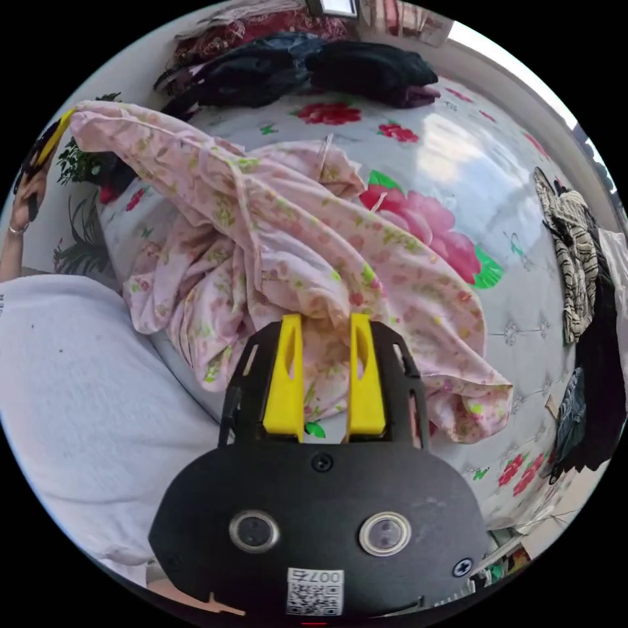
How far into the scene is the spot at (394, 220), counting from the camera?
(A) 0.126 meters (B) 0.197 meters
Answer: B
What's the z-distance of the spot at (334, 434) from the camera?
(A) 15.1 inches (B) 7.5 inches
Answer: B
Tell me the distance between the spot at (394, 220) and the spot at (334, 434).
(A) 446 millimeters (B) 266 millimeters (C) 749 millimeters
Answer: B
